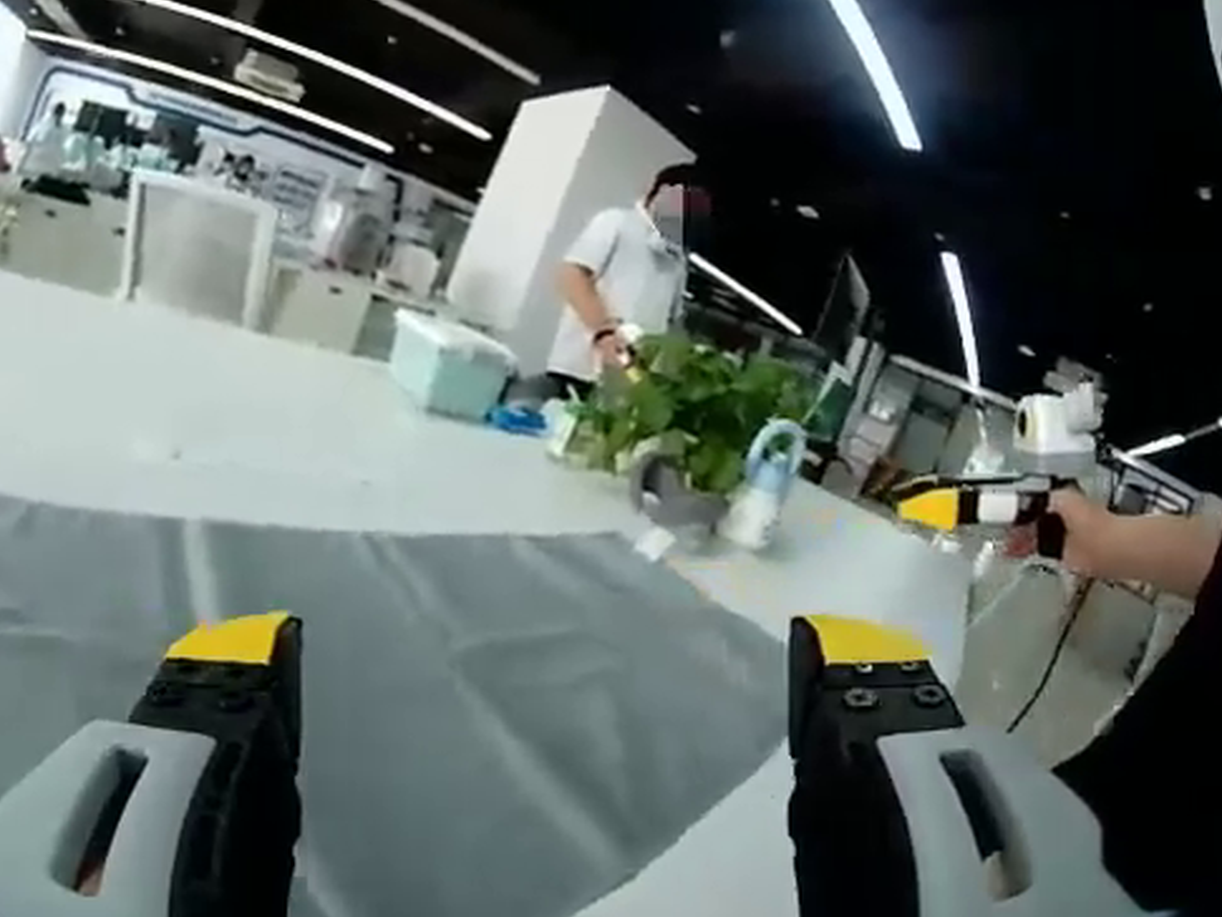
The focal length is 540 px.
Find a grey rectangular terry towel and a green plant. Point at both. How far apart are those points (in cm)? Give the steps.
Grey rectangular terry towel: at (530, 706), depth ≈ 29.2 cm
Green plant: at (699, 399), depth ≈ 79.1 cm
Offset across the image ≈ 28.7 cm
Depth offset = 79.1 - 29.2 = 49.9 cm
Total distance = √(offset across the image² + depth offset²) = √(28.7² + 49.9²) = 57.6 cm
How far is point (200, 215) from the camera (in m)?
0.92
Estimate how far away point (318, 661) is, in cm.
25.6
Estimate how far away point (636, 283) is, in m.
1.87
